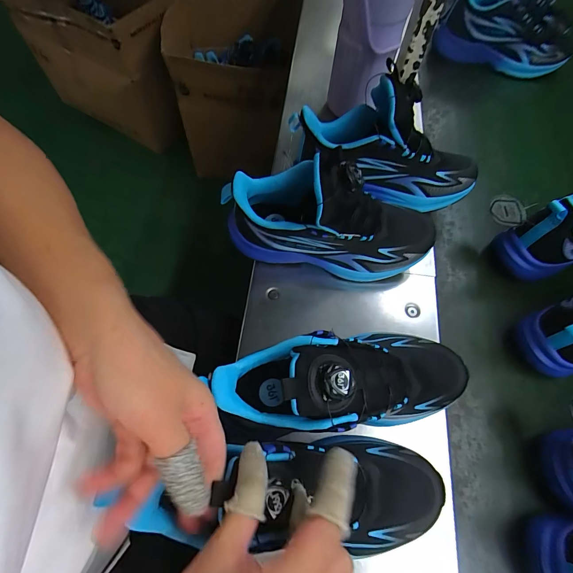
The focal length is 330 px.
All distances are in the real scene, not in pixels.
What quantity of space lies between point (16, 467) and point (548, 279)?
0.585 m

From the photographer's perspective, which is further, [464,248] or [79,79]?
[79,79]

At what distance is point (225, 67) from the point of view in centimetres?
91.5

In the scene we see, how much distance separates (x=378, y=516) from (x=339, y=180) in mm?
290

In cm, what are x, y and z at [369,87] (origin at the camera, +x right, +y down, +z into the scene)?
(10.3, -24.9, 41.5)

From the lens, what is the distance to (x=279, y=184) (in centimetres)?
38.0

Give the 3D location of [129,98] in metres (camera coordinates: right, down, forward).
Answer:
(-0.582, -0.693, 1.226)

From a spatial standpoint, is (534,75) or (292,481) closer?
(292,481)

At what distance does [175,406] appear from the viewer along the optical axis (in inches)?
7.50

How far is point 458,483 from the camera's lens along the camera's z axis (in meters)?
0.350

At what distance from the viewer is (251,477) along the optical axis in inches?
8.28

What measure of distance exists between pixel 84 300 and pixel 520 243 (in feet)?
1.555

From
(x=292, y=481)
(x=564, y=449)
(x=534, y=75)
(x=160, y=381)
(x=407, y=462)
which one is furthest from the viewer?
(x=534, y=75)

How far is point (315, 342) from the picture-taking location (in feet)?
0.929

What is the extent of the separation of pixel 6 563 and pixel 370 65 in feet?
1.913

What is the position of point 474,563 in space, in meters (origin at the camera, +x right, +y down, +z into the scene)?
(0.182, 0.269, 0.322)

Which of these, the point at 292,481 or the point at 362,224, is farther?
the point at 362,224

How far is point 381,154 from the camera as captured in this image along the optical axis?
15.30 inches

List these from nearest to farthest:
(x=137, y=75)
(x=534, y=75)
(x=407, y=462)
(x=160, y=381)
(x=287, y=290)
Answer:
1. (x=160, y=381)
2. (x=407, y=462)
3. (x=287, y=290)
4. (x=534, y=75)
5. (x=137, y=75)

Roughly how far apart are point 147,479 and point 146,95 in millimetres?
1343

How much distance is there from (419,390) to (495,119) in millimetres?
611

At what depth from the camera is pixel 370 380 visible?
0.278 metres

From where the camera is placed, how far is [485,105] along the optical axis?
2.195 ft
